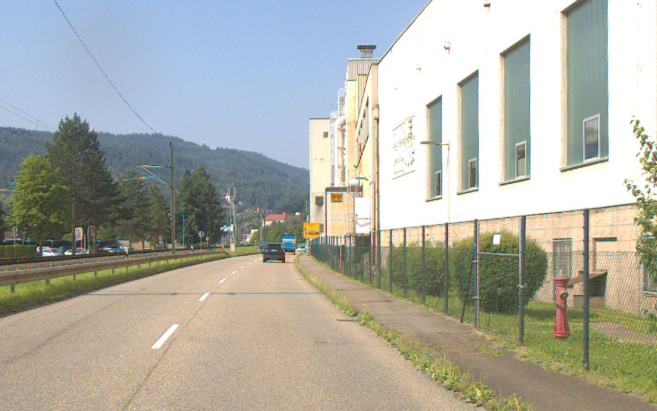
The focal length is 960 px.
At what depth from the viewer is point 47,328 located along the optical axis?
16678 mm

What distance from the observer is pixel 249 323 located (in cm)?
1888

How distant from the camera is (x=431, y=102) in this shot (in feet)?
137

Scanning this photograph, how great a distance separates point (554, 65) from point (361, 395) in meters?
18.1

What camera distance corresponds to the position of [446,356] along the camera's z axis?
12.0 meters

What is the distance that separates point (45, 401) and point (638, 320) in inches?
529

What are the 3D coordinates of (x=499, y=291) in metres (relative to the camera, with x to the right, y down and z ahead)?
(3.46, 1.68, 19.72)

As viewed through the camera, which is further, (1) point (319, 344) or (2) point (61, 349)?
(1) point (319, 344)

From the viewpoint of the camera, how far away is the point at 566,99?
2587cm

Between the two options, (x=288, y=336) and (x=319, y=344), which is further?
(x=288, y=336)

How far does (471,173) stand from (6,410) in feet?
93.5

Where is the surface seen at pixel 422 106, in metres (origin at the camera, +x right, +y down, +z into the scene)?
(4.14, -4.17, 43.34)

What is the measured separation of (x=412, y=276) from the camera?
85.9ft

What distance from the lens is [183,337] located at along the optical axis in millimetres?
15541

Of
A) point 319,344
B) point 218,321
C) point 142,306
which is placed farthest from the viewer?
point 142,306

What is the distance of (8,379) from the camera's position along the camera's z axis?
10594 mm

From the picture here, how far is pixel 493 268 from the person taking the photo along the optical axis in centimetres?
1959

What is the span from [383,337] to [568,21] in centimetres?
1302

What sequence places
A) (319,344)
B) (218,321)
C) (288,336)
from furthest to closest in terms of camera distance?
1. (218,321)
2. (288,336)
3. (319,344)

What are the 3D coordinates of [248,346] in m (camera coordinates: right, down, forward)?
(-1.22, 2.06, 14.66)

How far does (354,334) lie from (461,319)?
9.49 feet

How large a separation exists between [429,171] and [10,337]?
96.1 ft

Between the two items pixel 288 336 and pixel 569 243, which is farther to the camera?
pixel 569 243
